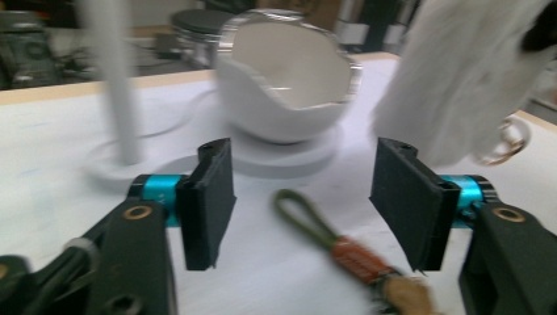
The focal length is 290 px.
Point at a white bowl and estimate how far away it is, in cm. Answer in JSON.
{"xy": [289, 76], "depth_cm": 31.5}
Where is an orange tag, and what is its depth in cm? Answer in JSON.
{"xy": [355, 257], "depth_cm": 19.5}
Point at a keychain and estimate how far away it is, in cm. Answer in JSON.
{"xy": [401, 292], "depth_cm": 17.7}
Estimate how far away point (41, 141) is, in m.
0.249
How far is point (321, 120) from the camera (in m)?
0.246
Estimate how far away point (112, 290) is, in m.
0.049
